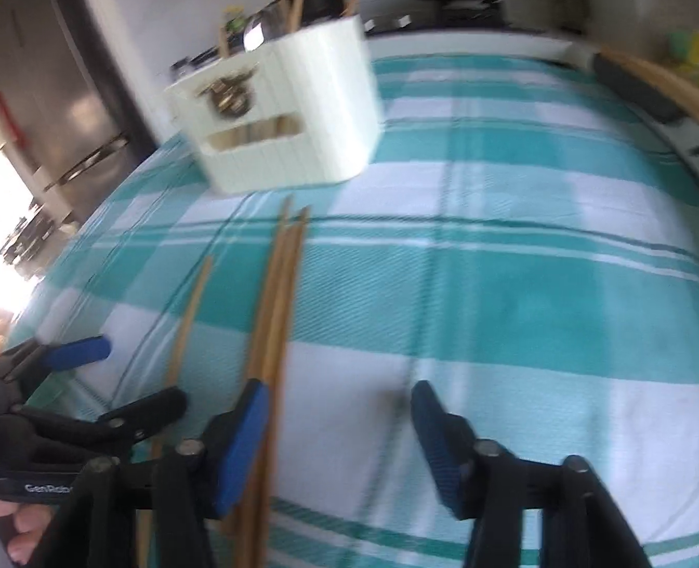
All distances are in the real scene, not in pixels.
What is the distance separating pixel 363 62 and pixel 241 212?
170 millimetres

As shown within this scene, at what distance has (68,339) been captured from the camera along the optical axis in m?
0.216

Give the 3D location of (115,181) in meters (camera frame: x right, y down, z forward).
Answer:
(-0.872, -0.400, 0.917)

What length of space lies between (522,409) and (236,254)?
0.658 ft

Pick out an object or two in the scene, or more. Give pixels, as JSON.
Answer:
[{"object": "fridge", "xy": [57, 96]}]

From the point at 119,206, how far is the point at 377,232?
42.9cm

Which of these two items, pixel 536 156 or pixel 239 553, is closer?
pixel 239 553

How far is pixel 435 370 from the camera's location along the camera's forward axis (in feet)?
0.429

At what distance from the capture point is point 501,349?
0.128 metres

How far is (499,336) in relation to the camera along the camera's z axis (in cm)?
13.3

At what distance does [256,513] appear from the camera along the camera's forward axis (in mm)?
102

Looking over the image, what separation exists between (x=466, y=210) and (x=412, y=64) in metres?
0.461

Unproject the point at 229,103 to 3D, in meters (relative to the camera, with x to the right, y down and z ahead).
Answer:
(-0.087, -0.136, 0.198)

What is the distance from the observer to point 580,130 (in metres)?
0.234

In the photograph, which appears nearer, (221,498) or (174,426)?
(221,498)

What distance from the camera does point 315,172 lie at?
0.789 feet

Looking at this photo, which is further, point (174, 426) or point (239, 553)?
point (174, 426)

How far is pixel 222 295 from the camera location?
0.194m
